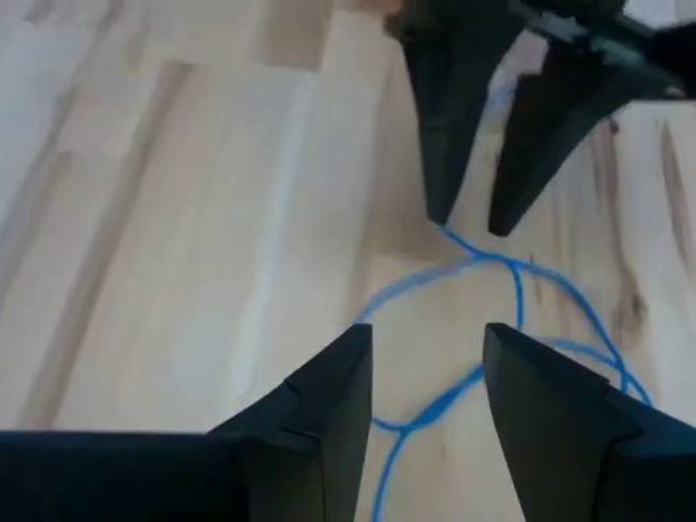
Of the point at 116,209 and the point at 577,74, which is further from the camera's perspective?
the point at 116,209

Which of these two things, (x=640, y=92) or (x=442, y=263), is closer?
(x=640, y=92)

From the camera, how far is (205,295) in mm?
214

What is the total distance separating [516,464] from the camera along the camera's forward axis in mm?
80

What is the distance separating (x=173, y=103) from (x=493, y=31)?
0.179 m

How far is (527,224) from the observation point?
230 millimetres

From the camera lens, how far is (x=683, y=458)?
40 millimetres

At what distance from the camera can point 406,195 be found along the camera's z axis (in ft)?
0.774

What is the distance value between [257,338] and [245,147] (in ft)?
0.336

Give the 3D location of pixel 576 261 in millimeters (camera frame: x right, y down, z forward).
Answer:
(111, 0, 222)

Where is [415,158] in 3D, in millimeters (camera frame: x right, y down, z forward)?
(36, -54, 245)

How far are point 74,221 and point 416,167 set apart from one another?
0.555ft

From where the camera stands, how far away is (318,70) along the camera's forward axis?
10.59 inches

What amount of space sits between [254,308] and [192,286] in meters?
0.031

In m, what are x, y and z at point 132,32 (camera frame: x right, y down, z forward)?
(-0.125, -0.133, 0.279)

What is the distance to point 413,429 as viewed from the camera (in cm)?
19.0

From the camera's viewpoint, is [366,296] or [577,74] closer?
[577,74]

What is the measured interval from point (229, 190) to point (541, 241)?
15.6cm

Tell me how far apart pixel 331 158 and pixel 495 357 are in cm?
17.5

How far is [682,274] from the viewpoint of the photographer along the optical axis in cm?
21.9

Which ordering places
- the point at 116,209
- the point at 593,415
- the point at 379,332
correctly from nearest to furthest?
the point at 593,415 → the point at 379,332 → the point at 116,209

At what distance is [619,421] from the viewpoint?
58 mm

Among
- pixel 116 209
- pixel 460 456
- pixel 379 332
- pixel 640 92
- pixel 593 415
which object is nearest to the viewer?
pixel 593 415
